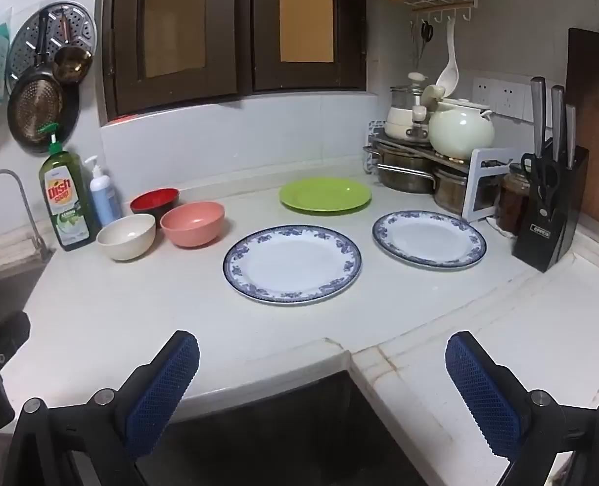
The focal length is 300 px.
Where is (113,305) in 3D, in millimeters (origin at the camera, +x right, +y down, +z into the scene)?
(-262, 86, 360)

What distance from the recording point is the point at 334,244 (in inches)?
18.20

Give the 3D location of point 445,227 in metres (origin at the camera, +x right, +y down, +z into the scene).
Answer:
(0.268, -0.029, 0.510)

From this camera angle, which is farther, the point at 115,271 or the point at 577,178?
the point at 115,271

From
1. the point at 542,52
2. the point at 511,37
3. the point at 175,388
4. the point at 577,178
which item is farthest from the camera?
the point at 511,37

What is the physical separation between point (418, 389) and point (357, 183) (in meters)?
0.516

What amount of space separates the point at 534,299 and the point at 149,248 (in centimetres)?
62.1

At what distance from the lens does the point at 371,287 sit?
0.379 meters

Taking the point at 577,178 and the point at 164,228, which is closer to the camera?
the point at 577,178

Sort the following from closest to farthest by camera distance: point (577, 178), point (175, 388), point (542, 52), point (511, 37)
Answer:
point (175, 388) < point (577, 178) < point (542, 52) < point (511, 37)

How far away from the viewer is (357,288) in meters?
0.378

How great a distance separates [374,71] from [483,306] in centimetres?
65.9

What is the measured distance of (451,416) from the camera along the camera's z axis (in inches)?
8.20

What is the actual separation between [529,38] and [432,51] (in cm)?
23.9

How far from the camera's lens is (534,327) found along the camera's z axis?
277 millimetres

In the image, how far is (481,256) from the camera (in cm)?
39.7

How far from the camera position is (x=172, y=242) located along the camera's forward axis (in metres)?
0.507

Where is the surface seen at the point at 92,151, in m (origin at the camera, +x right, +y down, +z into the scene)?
(-0.461, -0.198, 0.530)

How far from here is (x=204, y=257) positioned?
0.461m

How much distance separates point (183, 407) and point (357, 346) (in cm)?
18.6

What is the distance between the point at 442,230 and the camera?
0.505 metres

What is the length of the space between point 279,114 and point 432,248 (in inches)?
17.73

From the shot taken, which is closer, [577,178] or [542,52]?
[577,178]
